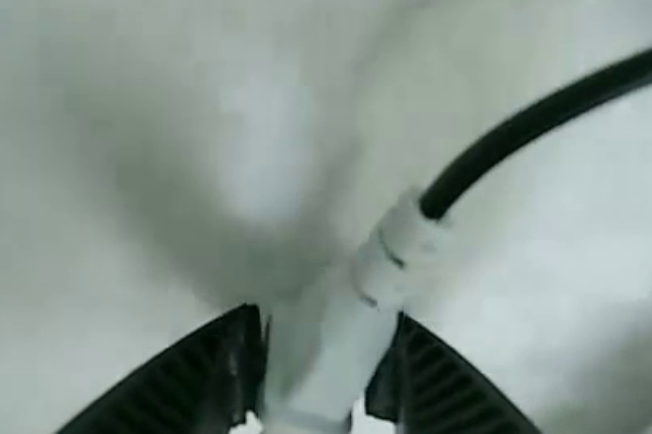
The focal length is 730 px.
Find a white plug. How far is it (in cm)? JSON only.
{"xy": [329, 340], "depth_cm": 10.9}
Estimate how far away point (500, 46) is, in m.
0.10
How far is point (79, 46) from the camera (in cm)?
10.0
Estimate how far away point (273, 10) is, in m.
0.10
